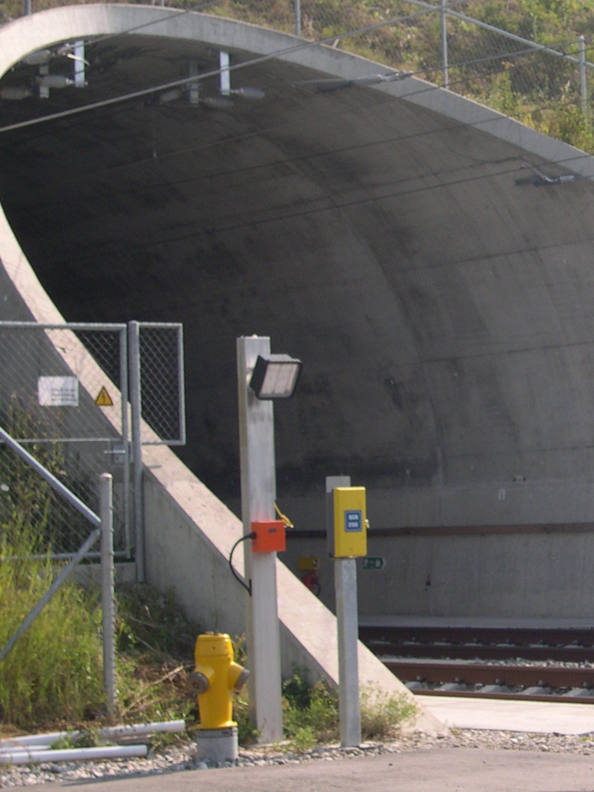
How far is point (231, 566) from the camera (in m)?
11.375
